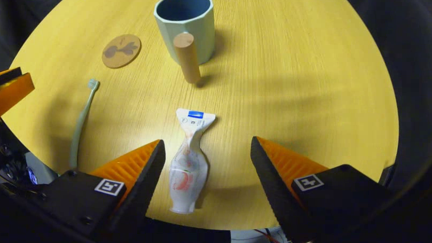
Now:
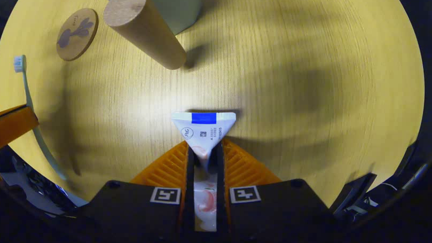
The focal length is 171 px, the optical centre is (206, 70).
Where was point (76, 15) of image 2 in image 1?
[123, 37]
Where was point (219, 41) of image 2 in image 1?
[221, 75]
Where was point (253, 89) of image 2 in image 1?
[237, 104]
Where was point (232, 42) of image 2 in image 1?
[229, 77]
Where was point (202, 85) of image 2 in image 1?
[206, 99]
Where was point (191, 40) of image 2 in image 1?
[204, 71]
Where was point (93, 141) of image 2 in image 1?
[114, 126]
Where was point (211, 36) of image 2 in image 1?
[217, 70]
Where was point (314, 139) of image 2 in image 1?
[277, 144]
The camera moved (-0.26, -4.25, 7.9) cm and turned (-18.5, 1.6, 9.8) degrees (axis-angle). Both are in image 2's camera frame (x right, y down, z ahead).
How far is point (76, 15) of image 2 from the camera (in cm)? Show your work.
Same point in image 1: (123, 37)
Lens distortion: too large to triangulate
Depth: about 17.0 cm
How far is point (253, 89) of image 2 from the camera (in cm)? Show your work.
Same point in image 1: (237, 104)
Lens distortion: too large to triangulate
Depth: about 12.8 cm
